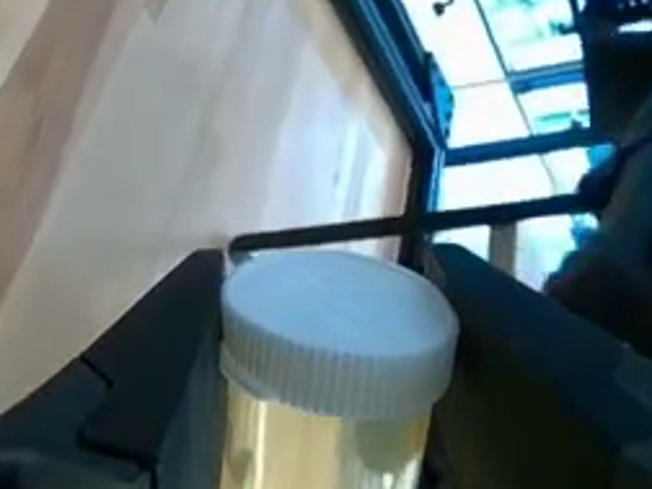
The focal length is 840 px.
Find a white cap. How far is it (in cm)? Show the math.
Location: (337, 322)
Opposite edges: (225, 317), (452, 352)
Apparent span = √((452 - 225)² + (352 - 317)²) = 230 px
Actual span ≈ 2.4 cm
Depth = focal length · actual span / apparent span = 840 · 2.4 / 230 = 8.8 cm
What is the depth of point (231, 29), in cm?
47.2
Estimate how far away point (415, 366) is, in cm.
8.5
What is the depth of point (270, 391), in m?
0.087
